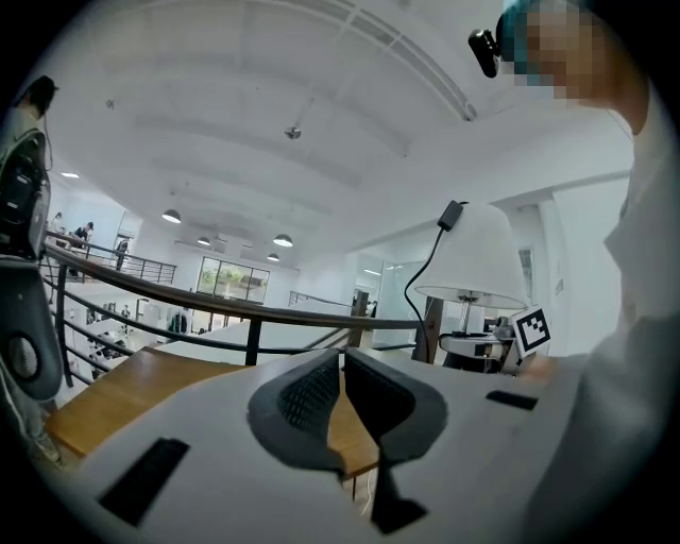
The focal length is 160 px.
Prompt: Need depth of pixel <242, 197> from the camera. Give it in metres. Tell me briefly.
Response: It's about 3.89m away.

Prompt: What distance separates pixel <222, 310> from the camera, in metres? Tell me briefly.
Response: It's about 0.66m away.

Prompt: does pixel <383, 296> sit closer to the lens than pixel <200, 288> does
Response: yes

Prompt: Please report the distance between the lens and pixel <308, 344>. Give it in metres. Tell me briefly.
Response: About 2.36m from the camera.

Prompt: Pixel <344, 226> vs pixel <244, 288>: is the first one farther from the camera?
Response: no

